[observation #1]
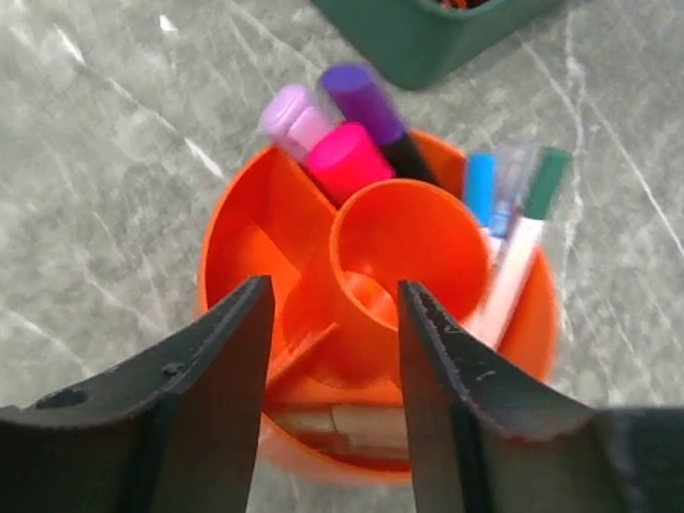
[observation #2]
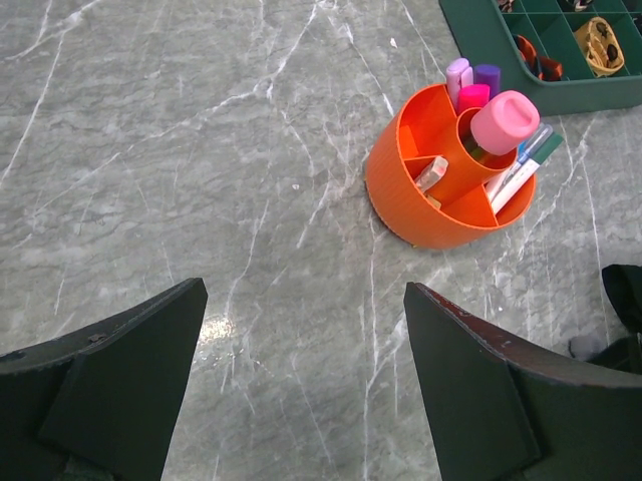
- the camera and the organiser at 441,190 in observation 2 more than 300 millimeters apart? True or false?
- True
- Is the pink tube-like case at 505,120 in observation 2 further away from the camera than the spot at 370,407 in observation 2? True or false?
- False
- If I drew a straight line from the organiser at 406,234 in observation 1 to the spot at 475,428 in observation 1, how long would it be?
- 187 millimeters
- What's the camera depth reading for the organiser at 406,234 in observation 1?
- 247 millimeters
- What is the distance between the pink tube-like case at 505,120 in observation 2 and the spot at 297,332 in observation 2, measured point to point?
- 251 millimeters
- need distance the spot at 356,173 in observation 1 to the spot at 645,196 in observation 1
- 267 millimeters
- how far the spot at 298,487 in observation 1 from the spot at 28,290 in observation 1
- 164 millimeters
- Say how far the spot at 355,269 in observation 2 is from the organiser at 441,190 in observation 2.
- 113 millimeters
